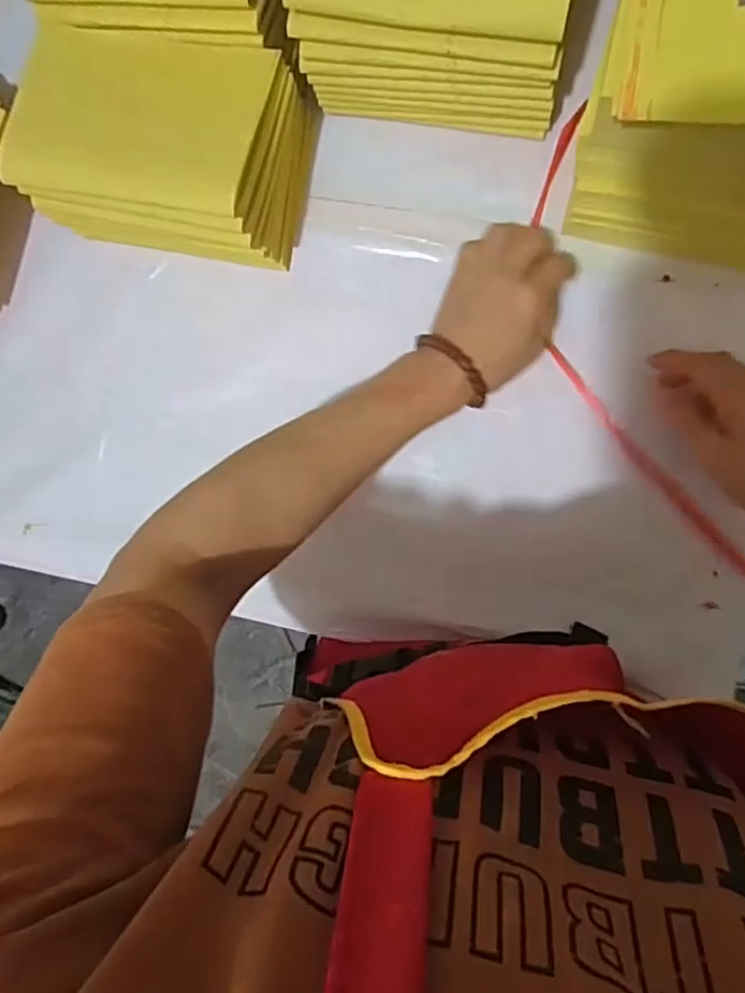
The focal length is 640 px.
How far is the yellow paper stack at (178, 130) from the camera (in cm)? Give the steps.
Endpoints: (7, 118), (312, 170)
Real size ≈ 21.4 cm
Size in the image = √((312 − 7)² + (170 − 118)²) = 309 px
Distance from the camera = focal length × real size / size in the image = 640 × 21.4 / 309 = 44.3 cm
